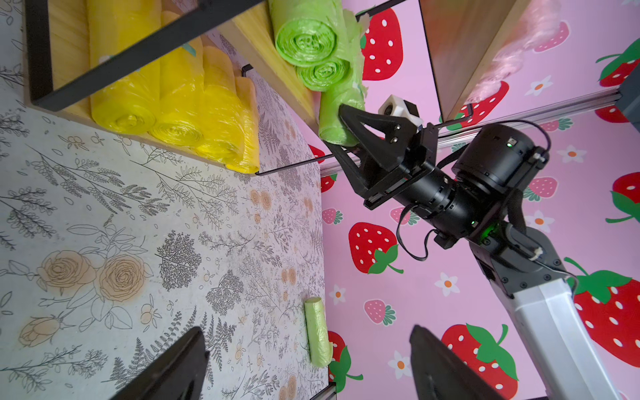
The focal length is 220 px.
To line the hand up with the yellow plastic roll seen at <125, 106>, how far left or right, and how far up or down? Use mm. A rough figure will do. Number only. Use signs: + is left and down.
Answer:
[+152, -75]
How far in front of the end effector tip, along its axis, is the yellow plastic roll seen at <125, 106>? Use mm. A rough figure will do. Number only.
Answer:
136
